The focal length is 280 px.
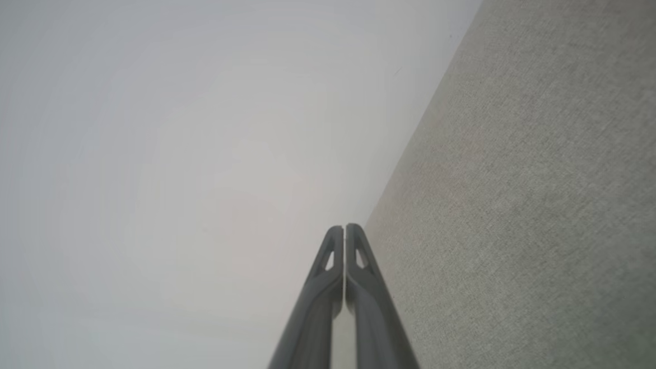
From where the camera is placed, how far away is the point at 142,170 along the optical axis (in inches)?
21.18

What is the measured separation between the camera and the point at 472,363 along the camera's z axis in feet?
0.59

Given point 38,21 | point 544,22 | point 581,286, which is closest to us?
point 581,286

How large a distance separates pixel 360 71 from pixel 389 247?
34.0 cm

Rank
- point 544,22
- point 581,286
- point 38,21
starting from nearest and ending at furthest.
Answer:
point 581,286
point 544,22
point 38,21

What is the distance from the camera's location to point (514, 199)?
17.7cm

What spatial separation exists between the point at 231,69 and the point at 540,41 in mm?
432

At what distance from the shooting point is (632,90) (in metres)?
0.12

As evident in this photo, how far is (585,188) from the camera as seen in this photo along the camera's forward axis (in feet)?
0.45

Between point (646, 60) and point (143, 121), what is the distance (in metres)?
0.60

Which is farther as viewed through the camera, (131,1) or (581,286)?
(131,1)

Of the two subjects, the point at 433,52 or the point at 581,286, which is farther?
the point at 433,52

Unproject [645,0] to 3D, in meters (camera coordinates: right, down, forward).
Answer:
(0.164, -0.095, 0.125)

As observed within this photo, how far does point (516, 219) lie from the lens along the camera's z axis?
0.17 metres

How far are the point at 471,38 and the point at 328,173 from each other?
0.38 metres

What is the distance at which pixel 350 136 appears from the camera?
23.11 inches

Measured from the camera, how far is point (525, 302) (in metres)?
0.15

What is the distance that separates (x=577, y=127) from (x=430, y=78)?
0.42 metres

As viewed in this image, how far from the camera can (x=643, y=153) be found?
11.4 cm

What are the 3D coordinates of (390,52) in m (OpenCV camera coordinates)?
(0.116, -0.244, 0.502)

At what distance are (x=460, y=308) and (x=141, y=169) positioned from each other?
577 mm

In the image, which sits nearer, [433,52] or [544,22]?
[544,22]

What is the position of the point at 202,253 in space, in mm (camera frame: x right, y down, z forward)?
(-284, 156, 642)
